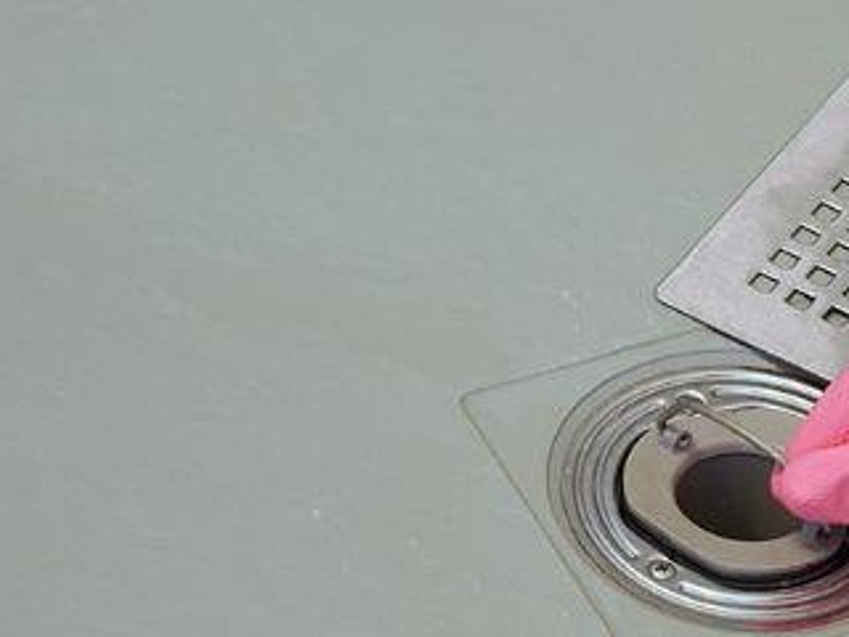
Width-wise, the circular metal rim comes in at 11 centimetres.
